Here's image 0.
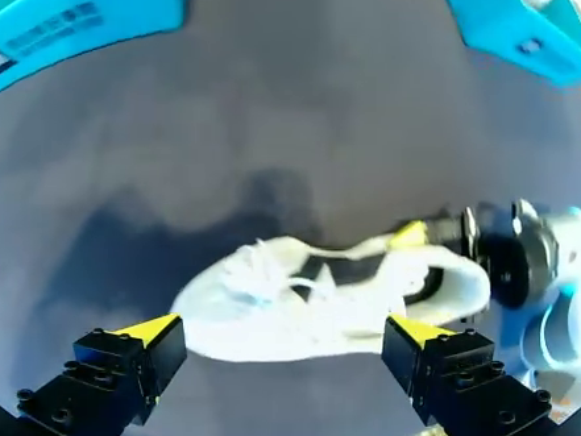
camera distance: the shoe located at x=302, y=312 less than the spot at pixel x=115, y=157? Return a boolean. true
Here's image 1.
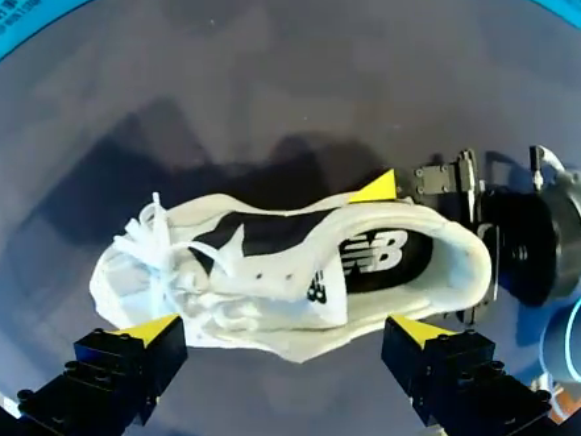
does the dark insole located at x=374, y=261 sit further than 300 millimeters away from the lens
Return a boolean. false
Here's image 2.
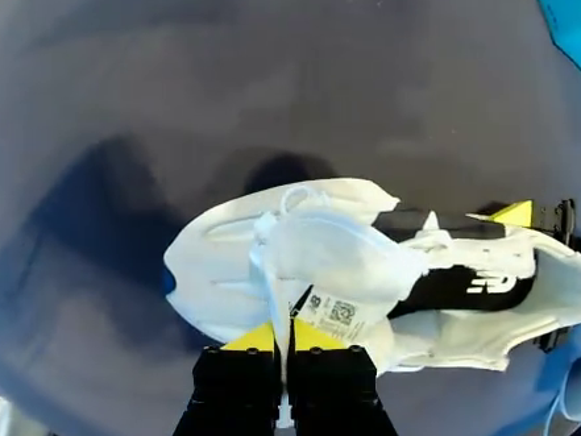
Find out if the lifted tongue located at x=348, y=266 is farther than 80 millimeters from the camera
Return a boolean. true
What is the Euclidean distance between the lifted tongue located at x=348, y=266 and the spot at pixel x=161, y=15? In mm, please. 243 millimeters
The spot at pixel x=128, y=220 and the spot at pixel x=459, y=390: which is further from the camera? the spot at pixel x=459, y=390
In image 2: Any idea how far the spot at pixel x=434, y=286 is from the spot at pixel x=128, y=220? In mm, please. 224 millimeters
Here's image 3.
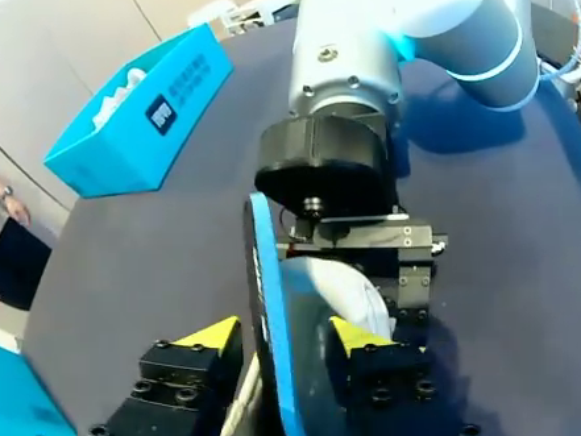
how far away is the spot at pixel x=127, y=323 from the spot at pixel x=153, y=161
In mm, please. 245 millimeters
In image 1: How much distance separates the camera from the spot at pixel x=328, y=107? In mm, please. 220 millimeters
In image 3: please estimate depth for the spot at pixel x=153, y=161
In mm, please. 393 millimeters
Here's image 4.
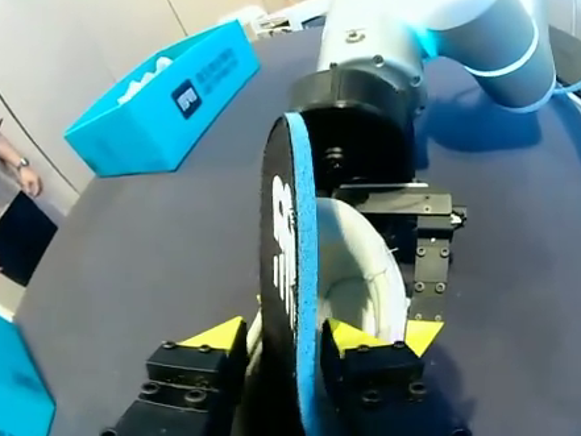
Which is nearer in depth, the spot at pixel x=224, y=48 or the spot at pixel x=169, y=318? the spot at pixel x=169, y=318
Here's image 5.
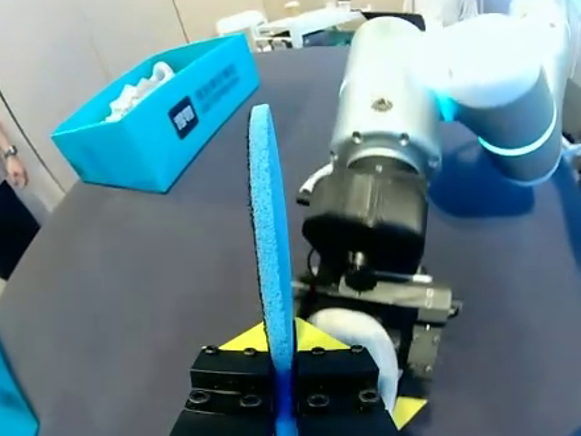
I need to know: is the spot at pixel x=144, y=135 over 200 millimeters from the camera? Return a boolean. true
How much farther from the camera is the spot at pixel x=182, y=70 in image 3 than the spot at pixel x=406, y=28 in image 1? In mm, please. 225 millimeters
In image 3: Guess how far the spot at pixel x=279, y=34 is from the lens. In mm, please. 630 millimeters
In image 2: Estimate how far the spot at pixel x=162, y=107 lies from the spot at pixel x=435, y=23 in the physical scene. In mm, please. 252 millimeters
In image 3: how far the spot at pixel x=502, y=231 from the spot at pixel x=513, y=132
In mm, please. 145 millimeters
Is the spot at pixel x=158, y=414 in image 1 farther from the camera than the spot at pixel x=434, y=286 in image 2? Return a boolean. true
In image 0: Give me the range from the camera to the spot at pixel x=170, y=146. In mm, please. 264 millimeters
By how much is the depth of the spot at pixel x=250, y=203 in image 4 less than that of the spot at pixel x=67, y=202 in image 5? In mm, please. 149 millimeters
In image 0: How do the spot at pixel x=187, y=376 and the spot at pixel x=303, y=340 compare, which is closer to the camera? the spot at pixel x=303, y=340
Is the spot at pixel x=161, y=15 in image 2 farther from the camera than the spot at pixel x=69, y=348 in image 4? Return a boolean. false
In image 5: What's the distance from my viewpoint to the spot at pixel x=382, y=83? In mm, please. 197 millimeters
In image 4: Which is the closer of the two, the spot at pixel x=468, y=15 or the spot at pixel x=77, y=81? the spot at pixel x=468, y=15
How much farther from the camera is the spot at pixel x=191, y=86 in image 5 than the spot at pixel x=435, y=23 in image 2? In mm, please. 216 millimeters
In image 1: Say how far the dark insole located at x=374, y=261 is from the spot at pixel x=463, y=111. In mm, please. 176 millimeters
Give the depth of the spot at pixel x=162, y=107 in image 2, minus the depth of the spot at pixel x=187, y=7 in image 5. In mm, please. -1485 millimeters
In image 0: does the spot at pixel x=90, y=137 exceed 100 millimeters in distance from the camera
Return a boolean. true
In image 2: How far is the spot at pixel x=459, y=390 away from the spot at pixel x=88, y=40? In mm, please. 515 millimeters
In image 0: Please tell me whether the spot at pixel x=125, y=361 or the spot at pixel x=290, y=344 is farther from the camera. the spot at pixel x=290, y=344
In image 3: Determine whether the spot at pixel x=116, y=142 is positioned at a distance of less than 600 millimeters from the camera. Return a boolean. true
